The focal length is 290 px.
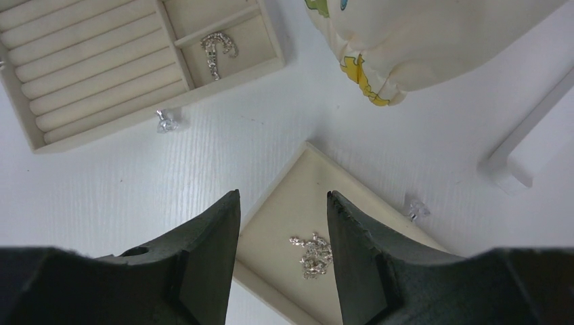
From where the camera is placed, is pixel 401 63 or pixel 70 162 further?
pixel 70 162

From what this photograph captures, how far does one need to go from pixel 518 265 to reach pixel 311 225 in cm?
23.8

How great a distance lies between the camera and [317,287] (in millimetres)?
272

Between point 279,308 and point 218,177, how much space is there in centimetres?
12.9

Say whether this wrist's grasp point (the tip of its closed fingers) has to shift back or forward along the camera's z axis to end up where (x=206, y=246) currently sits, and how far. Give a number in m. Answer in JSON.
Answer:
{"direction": "back", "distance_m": 0.064}

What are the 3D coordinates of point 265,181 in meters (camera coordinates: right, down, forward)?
(-0.018, 0.016, 0.269)

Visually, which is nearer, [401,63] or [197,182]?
[401,63]

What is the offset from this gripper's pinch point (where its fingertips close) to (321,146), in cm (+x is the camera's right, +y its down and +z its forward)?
(3.4, -3.2, 11.3)

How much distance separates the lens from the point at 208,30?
24.1 centimetres

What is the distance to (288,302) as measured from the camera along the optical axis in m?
0.269

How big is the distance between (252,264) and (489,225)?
0.219m

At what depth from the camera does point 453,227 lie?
26.4 centimetres

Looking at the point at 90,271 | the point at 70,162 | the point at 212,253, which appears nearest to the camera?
the point at 90,271

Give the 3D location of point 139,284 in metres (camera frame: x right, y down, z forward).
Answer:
(-0.025, 0.020, 0.049)

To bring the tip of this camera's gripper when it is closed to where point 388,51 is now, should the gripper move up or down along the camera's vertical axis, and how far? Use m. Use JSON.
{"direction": "up", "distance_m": 0.058}

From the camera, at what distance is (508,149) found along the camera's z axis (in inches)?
9.53

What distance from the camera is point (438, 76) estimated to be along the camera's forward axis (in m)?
0.105

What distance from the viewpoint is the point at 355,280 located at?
0.088 metres

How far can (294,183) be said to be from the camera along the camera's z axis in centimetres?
26.4

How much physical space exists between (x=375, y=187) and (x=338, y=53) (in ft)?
0.497

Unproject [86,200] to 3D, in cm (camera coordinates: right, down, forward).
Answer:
(-19.1, 3.6, 27.9)

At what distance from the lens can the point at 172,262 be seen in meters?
0.063

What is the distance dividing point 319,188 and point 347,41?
0.506ft

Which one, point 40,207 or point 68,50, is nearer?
point 68,50

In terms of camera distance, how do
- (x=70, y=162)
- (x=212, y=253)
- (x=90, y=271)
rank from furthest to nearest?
(x=70, y=162) > (x=212, y=253) > (x=90, y=271)

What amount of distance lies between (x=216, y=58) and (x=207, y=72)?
0.57 inches

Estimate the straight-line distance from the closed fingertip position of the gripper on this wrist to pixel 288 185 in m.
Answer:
0.115
